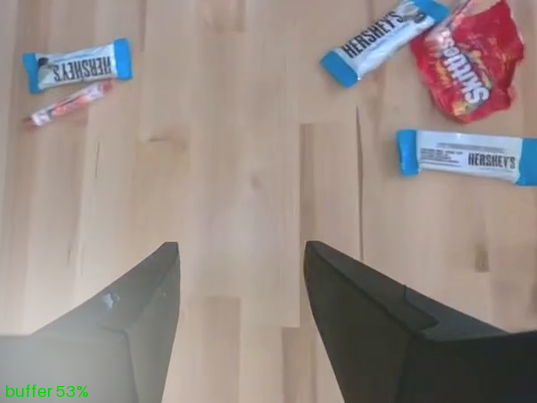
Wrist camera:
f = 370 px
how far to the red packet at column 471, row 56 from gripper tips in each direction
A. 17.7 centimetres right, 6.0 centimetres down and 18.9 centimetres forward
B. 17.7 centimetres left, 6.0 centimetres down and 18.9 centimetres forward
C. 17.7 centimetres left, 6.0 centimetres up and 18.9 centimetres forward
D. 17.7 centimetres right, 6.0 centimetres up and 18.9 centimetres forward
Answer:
D.
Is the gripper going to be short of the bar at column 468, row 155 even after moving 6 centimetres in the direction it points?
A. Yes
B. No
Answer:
A.
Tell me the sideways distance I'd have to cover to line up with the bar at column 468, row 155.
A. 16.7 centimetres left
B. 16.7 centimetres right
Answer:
B.
